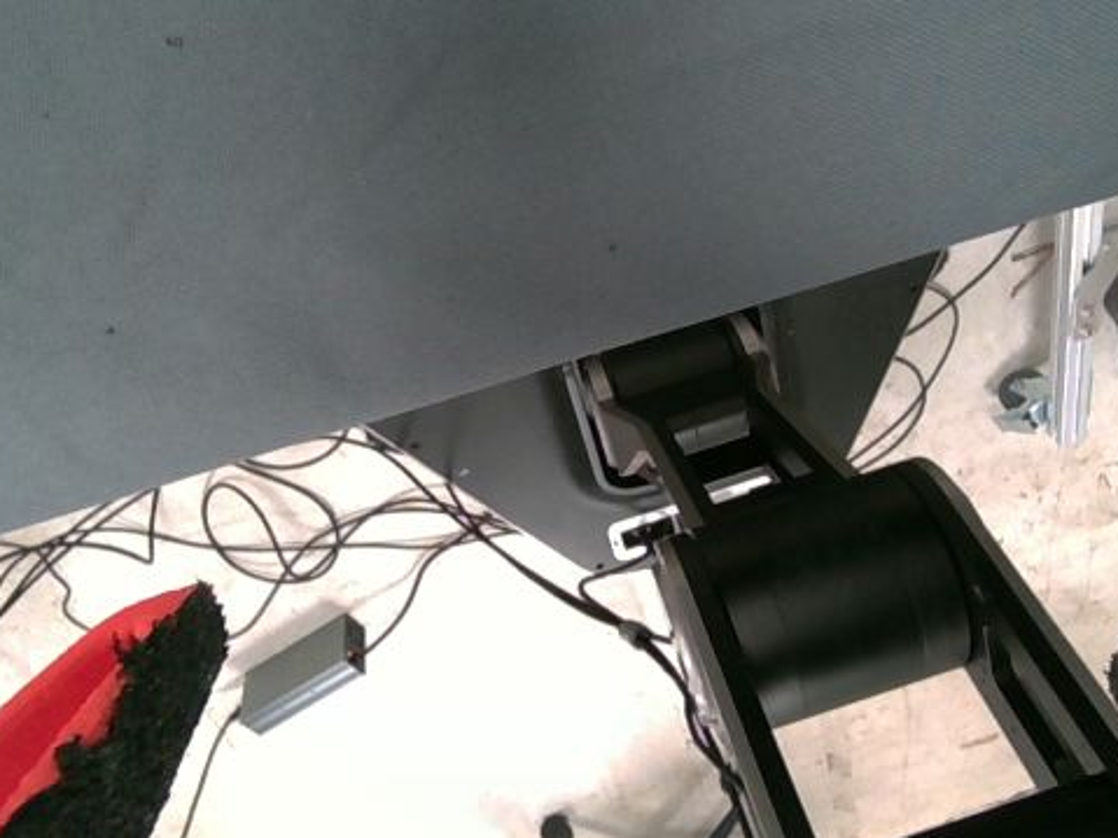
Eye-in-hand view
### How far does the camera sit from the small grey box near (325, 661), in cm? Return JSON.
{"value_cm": 137.1}

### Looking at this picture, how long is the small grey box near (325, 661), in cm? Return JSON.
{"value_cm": 22.8}

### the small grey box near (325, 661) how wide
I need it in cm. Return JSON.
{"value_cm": 9.4}

